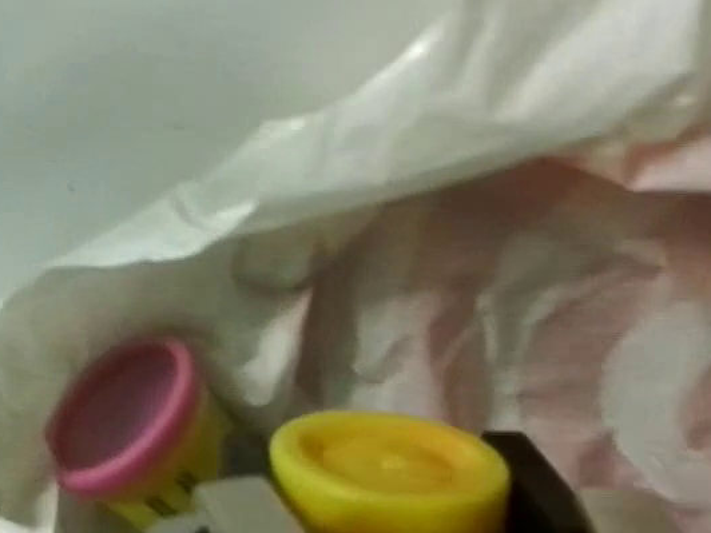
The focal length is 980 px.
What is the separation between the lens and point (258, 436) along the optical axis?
28.3 cm

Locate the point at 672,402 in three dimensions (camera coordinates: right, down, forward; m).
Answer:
(0.087, 0.039, 0.288)

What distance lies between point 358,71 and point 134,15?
5.6cm

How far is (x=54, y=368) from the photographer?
0.235m

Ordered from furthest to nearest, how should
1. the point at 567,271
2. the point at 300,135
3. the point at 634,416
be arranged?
the point at 634,416, the point at 567,271, the point at 300,135

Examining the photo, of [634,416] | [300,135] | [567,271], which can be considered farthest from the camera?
[634,416]

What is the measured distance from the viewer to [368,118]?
0.704 ft

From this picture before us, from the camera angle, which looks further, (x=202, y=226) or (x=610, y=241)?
(x=610, y=241)

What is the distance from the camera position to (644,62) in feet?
0.713

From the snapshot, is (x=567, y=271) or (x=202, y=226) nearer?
(x=202, y=226)

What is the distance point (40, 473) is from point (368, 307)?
0.098 meters

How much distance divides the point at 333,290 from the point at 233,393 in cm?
4.2

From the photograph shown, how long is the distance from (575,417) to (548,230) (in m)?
0.064

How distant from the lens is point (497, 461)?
0.153 m

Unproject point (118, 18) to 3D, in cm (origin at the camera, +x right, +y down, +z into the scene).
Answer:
(-5.8, -6.0, 23.7)

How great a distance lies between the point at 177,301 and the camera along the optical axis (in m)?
0.260

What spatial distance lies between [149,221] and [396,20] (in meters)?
0.077

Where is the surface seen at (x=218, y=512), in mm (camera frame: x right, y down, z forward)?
(-18, 32, 126)

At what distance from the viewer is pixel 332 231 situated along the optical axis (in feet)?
0.813

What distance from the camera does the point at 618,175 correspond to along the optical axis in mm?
231

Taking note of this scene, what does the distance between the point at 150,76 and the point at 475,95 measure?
0.270 feet

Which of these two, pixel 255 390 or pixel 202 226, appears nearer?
pixel 202 226

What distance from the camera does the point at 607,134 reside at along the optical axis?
0.733ft
